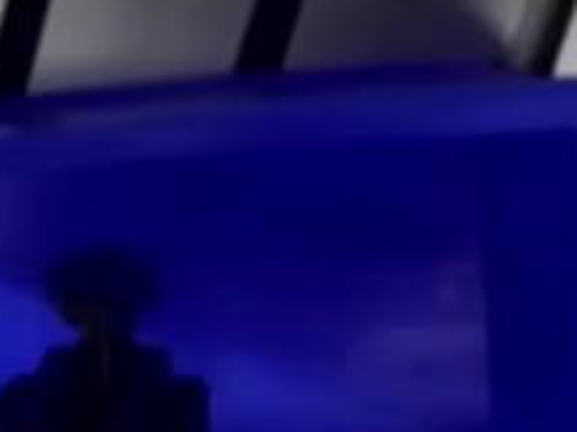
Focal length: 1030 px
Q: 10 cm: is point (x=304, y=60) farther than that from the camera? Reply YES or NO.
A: YES
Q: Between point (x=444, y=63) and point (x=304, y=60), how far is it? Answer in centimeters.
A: approximately 2.8 cm
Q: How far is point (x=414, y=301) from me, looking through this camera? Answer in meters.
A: approximately 0.208 m
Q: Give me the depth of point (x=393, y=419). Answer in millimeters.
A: approximately 214 mm
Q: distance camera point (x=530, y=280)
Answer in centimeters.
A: approximately 16.8 cm
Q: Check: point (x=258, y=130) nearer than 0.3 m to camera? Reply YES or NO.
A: YES
